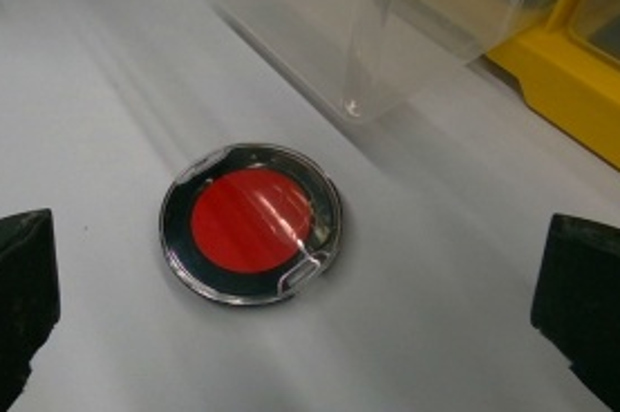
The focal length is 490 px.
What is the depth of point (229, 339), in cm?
14.9
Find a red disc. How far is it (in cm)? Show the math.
Pixel: (251, 222)
Edges: (193, 220), (310, 220)
Size in the image = 310 − 193 = 117 px
Real size ≈ 3.9 cm
Depth = focal length × real size ÷ size in the image = 490 × 3.9 ÷ 117 = 16.3 cm
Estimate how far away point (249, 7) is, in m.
0.242
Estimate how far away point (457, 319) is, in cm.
14.8
